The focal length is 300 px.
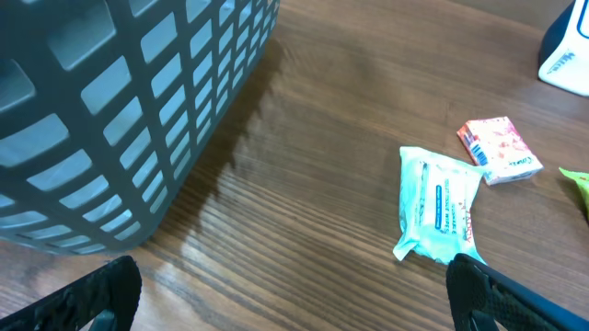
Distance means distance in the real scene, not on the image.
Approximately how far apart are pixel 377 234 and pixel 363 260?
2.9 cm

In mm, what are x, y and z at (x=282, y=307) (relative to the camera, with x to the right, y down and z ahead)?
(-10, 112, 236)

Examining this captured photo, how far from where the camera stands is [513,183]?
13.05 inches

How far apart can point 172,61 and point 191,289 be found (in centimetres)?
17.3

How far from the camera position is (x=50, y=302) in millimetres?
65

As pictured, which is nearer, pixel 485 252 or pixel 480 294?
pixel 480 294

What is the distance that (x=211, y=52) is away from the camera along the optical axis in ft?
0.652

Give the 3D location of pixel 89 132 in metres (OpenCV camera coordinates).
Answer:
(-0.084, -0.014, 0.121)

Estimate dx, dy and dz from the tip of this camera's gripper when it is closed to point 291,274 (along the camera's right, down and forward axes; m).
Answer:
(-0.003, 0.057, 0.156)

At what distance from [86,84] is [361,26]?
0.447m

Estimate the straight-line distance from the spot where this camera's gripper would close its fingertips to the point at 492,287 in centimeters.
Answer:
5.5

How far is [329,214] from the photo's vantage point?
284mm

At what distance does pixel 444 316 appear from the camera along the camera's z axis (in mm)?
246

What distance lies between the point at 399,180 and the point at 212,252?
0.656 ft

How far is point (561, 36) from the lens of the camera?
1.372 ft

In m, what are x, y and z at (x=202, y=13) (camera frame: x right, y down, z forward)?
(-0.051, -0.085, 0.165)

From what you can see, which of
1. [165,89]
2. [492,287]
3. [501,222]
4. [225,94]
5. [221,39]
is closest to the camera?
[492,287]

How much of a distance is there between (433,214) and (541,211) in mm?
159

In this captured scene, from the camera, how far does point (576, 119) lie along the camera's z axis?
1.333ft

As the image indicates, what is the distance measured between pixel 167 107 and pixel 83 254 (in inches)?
4.75

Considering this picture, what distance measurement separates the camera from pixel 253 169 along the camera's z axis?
30.1cm

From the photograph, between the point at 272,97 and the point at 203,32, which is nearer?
the point at 203,32

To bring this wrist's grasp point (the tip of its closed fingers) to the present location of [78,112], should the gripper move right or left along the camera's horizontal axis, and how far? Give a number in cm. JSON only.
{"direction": "left", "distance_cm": 8.0}

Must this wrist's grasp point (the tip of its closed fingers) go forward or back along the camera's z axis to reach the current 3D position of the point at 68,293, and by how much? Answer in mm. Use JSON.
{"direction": "back", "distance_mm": 27}

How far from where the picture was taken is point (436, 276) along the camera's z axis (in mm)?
264

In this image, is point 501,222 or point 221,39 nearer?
point 221,39

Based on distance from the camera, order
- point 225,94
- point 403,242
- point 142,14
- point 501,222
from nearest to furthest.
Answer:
1. point 142,14
2. point 403,242
3. point 225,94
4. point 501,222
